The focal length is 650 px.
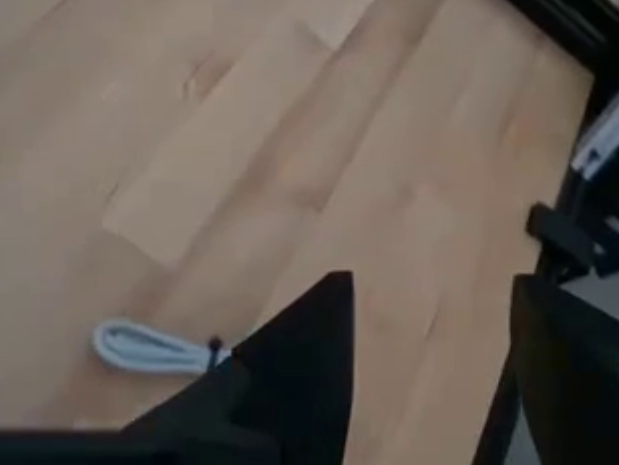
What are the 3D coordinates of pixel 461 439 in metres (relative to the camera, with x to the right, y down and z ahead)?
(0.093, 0.126, 0.395)

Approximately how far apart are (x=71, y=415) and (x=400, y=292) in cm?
19.7

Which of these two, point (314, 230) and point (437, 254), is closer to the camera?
point (314, 230)

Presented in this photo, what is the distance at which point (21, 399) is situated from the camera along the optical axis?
0.31 meters

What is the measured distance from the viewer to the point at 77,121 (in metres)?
0.36

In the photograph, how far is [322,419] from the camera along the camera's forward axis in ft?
0.26

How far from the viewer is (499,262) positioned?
45.4 cm

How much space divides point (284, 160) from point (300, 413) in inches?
13.65

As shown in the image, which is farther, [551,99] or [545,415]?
[551,99]

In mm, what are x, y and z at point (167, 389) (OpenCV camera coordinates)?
(-69, 77, 336)

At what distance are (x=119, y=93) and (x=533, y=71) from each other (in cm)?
34.9

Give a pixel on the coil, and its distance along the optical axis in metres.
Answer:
(153, 351), 0.328 metres

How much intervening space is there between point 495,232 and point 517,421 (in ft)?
0.43

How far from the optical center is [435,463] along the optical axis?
0.38 metres

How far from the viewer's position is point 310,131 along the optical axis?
42.2 centimetres

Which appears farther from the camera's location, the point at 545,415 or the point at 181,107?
the point at 181,107

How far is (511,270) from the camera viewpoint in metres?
0.46

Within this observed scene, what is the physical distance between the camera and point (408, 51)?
0.48 metres
